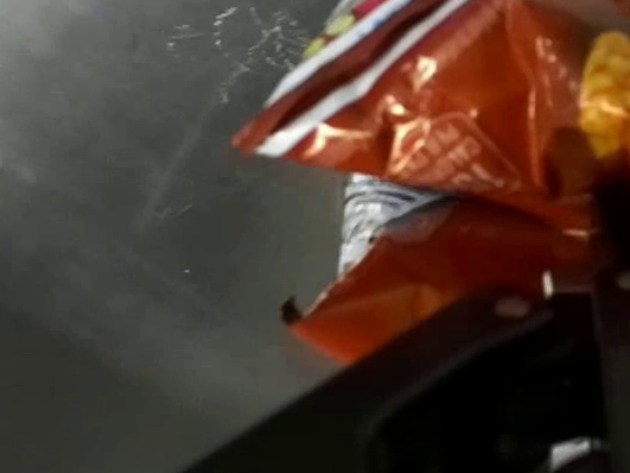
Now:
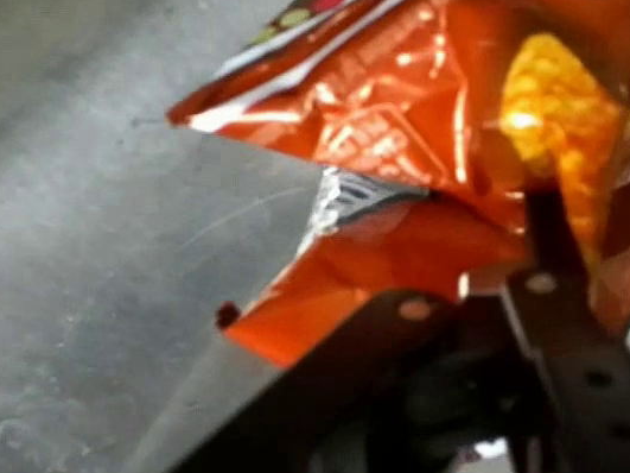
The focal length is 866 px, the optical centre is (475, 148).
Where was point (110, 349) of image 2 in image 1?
[19, 85]
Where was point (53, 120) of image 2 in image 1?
out of view
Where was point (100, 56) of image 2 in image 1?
out of view
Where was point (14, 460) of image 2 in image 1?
out of view
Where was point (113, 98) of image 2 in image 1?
out of view
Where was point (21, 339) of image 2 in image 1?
out of view
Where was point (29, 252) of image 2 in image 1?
out of view
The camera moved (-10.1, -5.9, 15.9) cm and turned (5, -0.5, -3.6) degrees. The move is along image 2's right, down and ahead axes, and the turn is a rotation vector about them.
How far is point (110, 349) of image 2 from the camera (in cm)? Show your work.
Same point in image 1: (19, 85)
Lens distortion: small
Without the rotation = (19, 85) rotated by (-5, 0.5, 3.6) degrees = (33, 133)
Parallax in y = 133 - 349 = -216 px
Pixels from centre = 133 - 148 = -15 px
Depth = (focal length · move down - pixels from centre · move ahead) / parallax = (866 · (-5.9) - (-15) · 15.9) / (-216) = (-5109.4 - (-238.5)) / (-216) = -4870.9 / (-216) = 22.6 cm
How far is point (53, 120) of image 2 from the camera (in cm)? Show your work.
Same point in image 1: out of view, so can't triangulate
Depth by eye ≈ 19.9 cm
